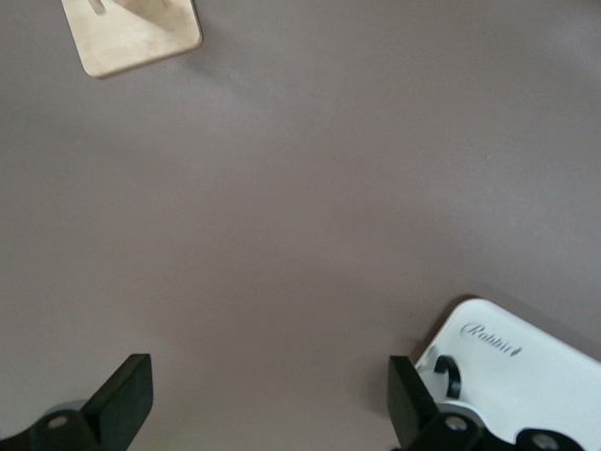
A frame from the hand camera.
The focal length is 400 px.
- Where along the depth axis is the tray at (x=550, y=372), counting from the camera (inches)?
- 22.0 inches
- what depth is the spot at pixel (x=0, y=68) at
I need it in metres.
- 0.529 metres
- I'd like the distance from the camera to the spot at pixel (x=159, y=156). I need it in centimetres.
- 53.8 centimetres
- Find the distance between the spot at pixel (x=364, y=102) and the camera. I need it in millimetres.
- 511 millimetres
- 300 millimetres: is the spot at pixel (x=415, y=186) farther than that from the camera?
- Yep
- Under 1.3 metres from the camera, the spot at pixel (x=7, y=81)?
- Yep
